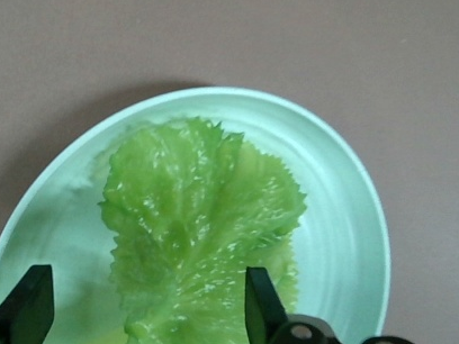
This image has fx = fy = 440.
[request] Robot, how far forward along the gripper's axis is the plate at column 341, row 245 from your fingertips?
[reply] roughly 6.3cm
[request] Is the plate at column 341, row 245 sitting left or right of the fingertips?
[reply] right
